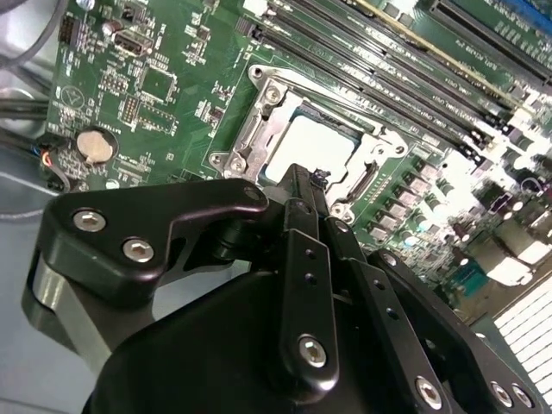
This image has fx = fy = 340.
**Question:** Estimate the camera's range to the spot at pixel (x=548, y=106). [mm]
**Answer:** 190 millimeters

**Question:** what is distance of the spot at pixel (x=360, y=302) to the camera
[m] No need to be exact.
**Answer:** 0.09 meters

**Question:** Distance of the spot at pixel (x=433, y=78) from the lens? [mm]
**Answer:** 177 millimeters

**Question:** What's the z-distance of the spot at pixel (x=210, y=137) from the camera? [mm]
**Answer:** 198 millimeters

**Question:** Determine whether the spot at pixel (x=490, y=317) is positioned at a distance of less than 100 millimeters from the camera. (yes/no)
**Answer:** no

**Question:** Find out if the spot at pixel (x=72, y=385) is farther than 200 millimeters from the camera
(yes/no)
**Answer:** no

